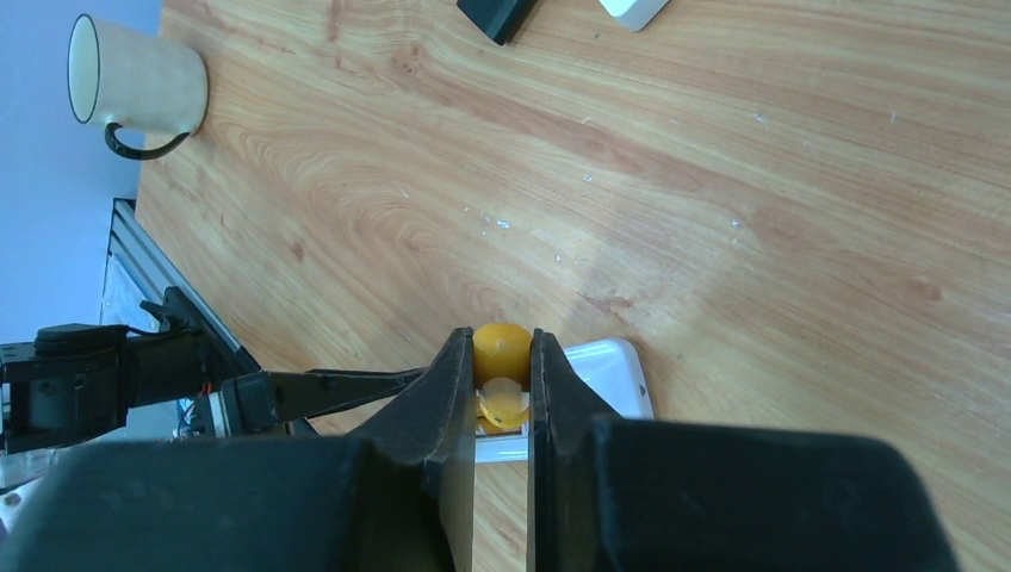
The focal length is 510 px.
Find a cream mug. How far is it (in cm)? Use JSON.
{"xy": [135, 72], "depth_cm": 42.3}
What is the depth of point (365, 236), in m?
0.342
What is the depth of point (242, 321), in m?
0.451
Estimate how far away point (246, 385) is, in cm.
19.5
